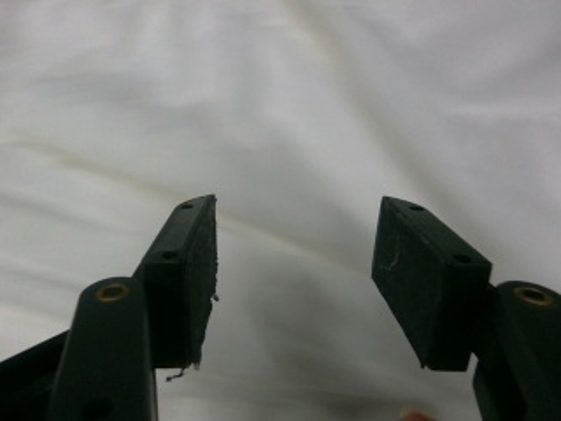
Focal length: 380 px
the depth at point 246,153, in inches? Number only.
7.6
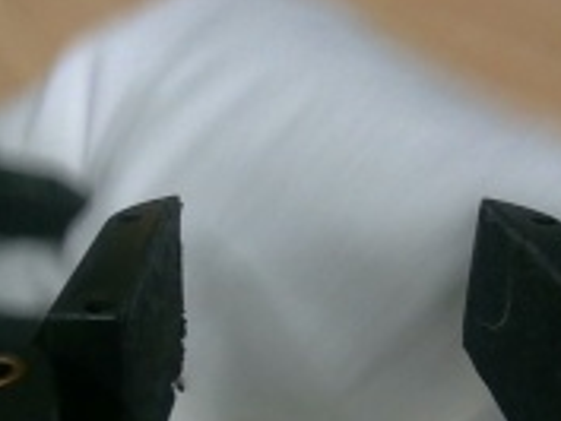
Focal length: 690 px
the depth at point 366,321, in inches? Number only.
7.5
